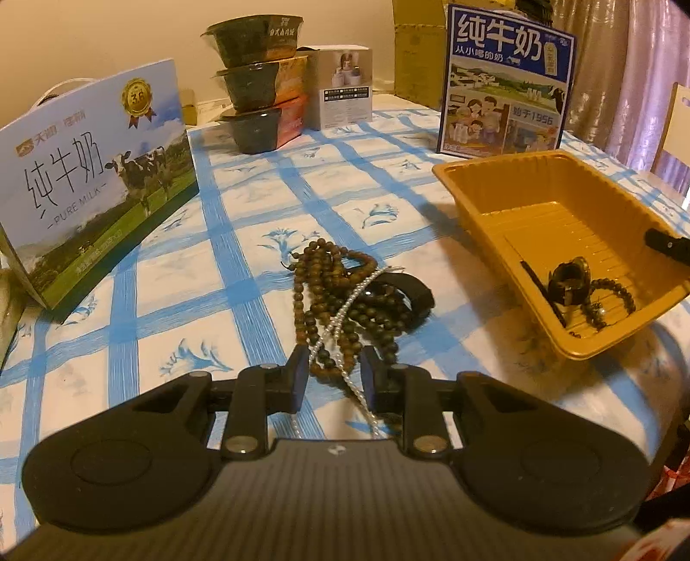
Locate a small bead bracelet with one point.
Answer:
[613, 298]

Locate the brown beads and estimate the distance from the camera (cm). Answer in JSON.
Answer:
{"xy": [328, 298], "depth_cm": 25.1}

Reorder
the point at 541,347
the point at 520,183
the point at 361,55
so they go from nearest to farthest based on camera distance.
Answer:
the point at 541,347 → the point at 520,183 → the point at 361,55

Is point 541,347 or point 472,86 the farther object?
point 472,86

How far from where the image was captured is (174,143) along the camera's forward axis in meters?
0.35

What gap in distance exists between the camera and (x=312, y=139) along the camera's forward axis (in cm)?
57.4

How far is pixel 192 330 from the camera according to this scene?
236 mm

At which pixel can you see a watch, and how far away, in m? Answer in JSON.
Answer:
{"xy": [569, 281], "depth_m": 0.229}

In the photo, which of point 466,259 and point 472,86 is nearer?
point 466,259

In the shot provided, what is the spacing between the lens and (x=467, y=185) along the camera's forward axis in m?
0.34

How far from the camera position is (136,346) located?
0.730ft

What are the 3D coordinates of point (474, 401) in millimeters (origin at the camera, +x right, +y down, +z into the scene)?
(36, 33, 74)

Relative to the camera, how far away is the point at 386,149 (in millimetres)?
530

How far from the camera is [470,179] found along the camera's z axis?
338 mm

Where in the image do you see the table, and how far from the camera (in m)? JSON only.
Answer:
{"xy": [181, 276], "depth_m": 0.286}

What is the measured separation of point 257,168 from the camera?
473 millimetres

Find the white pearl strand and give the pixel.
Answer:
(353, 296)

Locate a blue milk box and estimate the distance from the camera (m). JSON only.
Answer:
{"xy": [509, 82], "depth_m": 0.403}

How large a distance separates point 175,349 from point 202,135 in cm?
55.7

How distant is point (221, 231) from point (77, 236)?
164 mm

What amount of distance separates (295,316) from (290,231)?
124 millimetres

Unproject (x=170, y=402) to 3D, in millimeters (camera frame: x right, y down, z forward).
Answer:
(-47, 36, 77)

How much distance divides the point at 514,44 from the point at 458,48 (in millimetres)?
97
